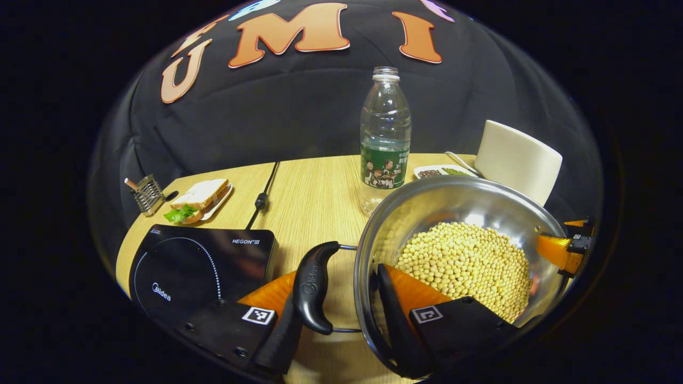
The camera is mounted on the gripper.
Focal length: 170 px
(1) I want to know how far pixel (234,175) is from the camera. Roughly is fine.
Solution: About 16 inches.
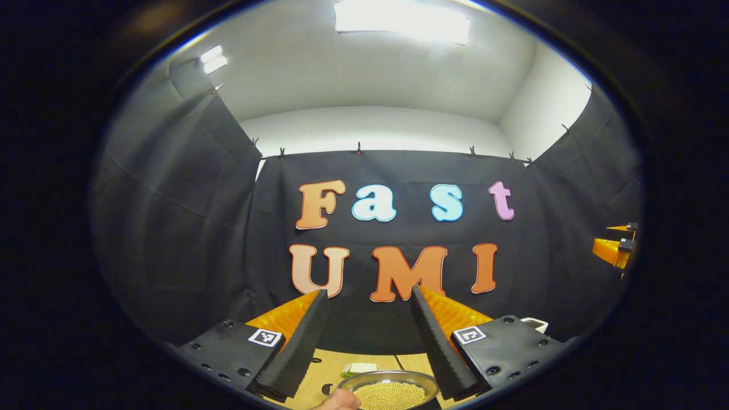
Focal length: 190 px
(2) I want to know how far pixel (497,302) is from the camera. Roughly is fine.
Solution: About 26 inches.
